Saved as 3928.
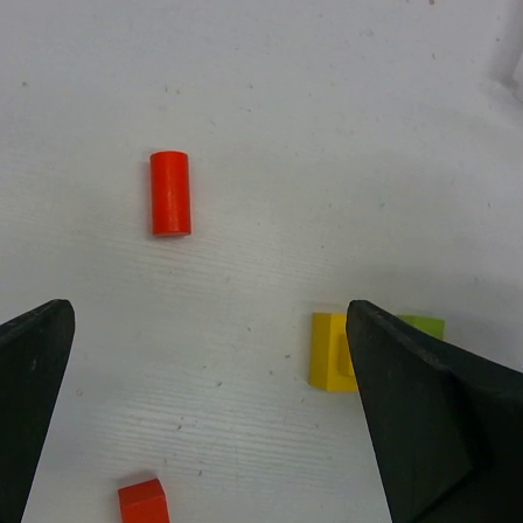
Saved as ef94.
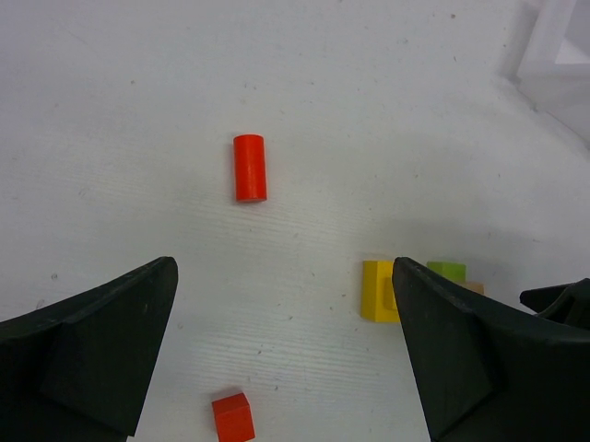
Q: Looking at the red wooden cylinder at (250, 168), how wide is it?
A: 23 mm.
